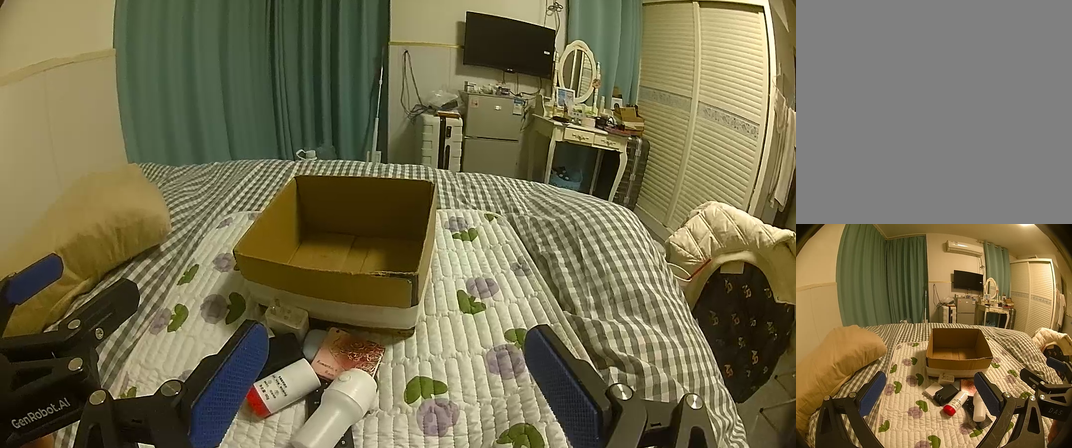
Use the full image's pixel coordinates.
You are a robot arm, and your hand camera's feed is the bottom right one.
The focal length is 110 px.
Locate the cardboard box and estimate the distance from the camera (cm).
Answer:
(959, 352), 48.2 cm

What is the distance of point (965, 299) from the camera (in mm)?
1919

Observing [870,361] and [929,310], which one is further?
[929,310]

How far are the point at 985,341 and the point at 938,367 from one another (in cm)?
20.9

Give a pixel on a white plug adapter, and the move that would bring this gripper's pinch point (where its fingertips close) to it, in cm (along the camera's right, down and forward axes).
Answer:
[945,378], offset (5.1, 8.5, 19.7)

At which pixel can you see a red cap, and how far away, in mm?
(949, 410), 232 mm

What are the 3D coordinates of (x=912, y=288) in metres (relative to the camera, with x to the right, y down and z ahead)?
(-0.401, -1.208, 2.151)

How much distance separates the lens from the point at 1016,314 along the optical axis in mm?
1957

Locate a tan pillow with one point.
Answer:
(835,360)

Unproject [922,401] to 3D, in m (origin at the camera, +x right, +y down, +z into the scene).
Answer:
(-0.023, 0.180, 0.284)

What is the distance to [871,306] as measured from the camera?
140.3cm

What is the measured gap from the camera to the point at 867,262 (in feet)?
3.383

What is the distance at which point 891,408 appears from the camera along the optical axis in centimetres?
24.5

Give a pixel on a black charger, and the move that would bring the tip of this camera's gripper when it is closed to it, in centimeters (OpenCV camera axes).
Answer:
(946, 394), offset (4.7, 11.9, 14.9)

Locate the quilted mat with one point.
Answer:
(903, 422)

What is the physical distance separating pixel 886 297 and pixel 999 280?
281.6 cm

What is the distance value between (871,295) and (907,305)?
1.052 m

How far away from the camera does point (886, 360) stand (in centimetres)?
38.7

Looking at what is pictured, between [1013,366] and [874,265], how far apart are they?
7.117 ft

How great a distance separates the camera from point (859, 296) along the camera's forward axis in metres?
1.090

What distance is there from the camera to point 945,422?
220 mm

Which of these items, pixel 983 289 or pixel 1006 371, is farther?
pixel 983 289

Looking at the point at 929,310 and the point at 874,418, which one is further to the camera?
the point at 929,310
